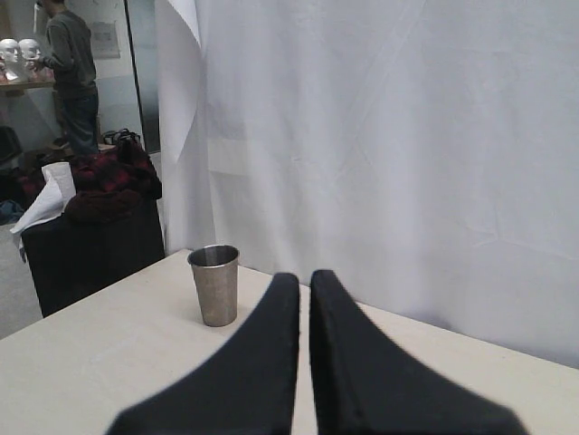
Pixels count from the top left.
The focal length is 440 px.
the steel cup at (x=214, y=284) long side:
15.0 centimetres.
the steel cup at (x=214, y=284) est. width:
7.3 centimetres.
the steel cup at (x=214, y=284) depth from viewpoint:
77.5 centimetres.
